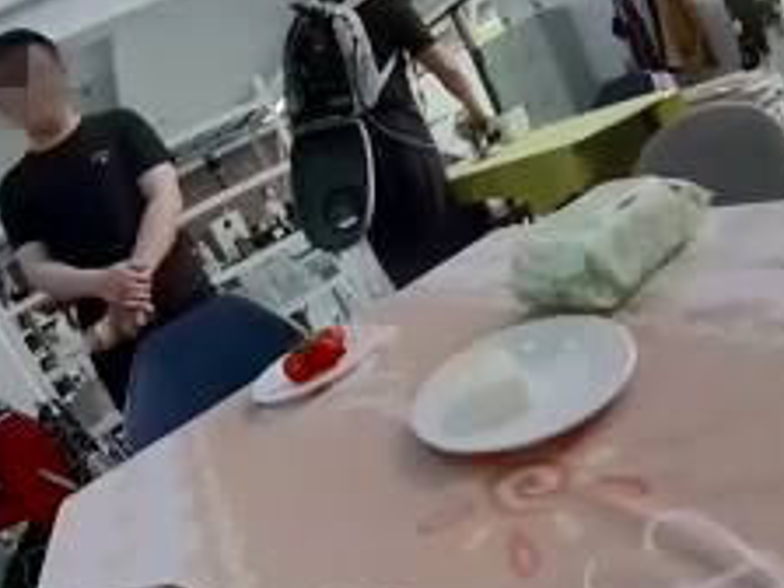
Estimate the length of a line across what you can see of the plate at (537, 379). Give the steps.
True size ≈ 15.1 cm
Edges: (418, 432), (632, 337)
Apparent size = √((632 − 418)² + (432 − 337)²) = 234 px
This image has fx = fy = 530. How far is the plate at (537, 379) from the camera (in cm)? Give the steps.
Depth = focal length × true size / apparent size = 530 × 15.1 / 234 = 34.2 cm
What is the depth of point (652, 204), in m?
0.376
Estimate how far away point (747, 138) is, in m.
0.687
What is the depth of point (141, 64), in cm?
340.3
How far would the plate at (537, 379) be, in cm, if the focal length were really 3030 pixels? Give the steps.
Depth = focal length × true size / apparent size = 3030 × 15.1 / 234 = 195.5 cm
